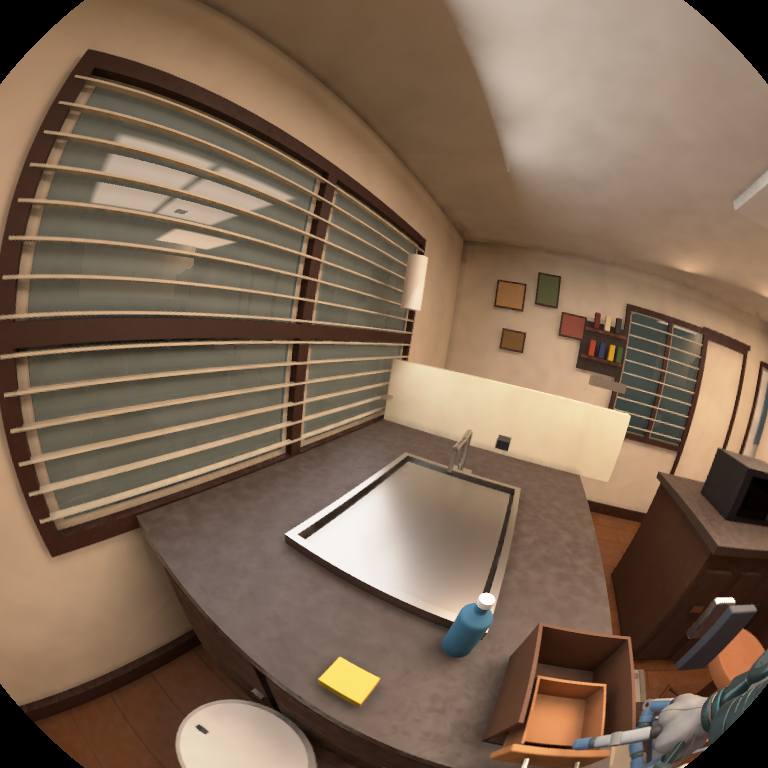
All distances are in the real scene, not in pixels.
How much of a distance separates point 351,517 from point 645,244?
2.83 meters

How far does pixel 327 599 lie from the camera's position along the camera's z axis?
1.815ft

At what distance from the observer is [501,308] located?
2.89m

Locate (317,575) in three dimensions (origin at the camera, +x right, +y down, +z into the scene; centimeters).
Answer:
(-16.9, 48.7, 62.4)

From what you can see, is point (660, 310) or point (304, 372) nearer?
point (304, 372)

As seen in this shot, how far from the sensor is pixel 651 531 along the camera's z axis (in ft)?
4.10

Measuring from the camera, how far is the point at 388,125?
115.3 centimetres

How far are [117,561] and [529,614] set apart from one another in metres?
1.29

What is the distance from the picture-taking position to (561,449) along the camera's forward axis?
1444 millimetres

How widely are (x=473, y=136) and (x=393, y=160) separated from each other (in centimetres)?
54.6

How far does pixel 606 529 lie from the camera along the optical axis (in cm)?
217.1

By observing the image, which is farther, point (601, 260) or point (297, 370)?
point (601, 260)

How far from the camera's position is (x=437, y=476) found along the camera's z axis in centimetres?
124.7

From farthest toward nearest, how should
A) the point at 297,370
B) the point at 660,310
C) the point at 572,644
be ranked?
the point at 660,310, the point at 297,370, the point at 572,644

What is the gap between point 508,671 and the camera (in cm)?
35.2

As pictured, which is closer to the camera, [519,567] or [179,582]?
[179,582]

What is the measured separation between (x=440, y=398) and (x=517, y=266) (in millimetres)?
1978

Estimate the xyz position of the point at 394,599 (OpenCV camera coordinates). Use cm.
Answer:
(2.5, 50.3, 55.8)

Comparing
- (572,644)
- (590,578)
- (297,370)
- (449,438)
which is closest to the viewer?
(572,644)

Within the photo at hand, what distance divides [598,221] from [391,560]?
2508 millimetres

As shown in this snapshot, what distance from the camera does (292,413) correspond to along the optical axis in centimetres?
125.2

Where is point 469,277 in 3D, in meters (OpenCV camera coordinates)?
(0.947, -1.180, 3.016)

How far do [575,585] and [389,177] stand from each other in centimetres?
213.3
